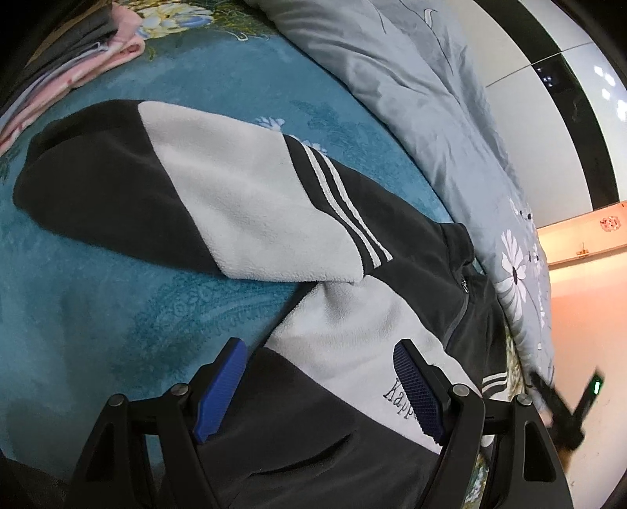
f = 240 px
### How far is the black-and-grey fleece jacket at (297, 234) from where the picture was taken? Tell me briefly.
The depth is 18.4cm.

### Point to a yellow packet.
No yellow packet in view, so I can't say.

